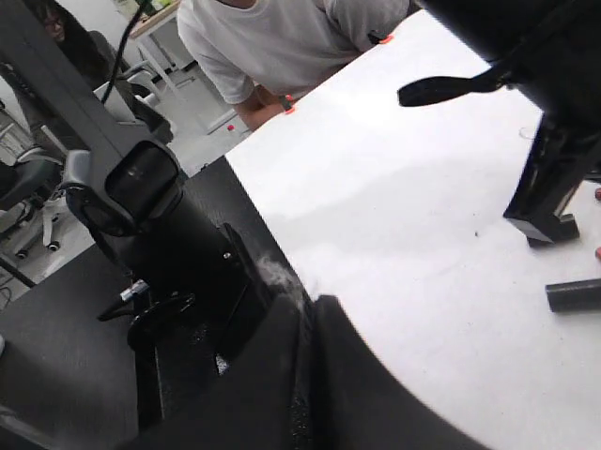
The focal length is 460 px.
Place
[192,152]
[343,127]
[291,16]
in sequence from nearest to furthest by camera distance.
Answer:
[343,127]
[291,16]
[192,152]

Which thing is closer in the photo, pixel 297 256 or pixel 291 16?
pixel 297 256

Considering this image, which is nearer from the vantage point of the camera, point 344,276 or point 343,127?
point 344,276

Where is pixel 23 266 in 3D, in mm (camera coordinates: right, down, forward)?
(-1915, 412, 3111)

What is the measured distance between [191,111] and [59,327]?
2744 millimetres

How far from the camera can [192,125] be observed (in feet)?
10.88

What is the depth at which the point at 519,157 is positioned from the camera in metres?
0.41

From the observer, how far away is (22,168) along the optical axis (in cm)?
278.1

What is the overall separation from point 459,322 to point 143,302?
0.37 meters

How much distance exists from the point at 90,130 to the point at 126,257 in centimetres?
14.4

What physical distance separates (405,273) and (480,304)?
0.234 feet

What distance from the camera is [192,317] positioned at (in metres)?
0.48

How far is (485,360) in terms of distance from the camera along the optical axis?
0.30 m

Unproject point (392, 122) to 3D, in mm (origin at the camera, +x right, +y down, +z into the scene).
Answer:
(103, -102, 561)

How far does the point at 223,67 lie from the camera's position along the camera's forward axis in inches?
40.47

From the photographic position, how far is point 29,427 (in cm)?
50.4

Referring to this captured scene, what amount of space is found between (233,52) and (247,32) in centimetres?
5.5

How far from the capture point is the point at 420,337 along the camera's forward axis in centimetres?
33.4

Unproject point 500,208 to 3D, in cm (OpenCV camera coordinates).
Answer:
(15.8, 0.3, 38.0)

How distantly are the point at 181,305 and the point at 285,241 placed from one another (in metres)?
0.13

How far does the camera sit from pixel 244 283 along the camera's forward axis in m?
0.47

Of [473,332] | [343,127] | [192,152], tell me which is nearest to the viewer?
[473,332]

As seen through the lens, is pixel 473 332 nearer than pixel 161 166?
Yes
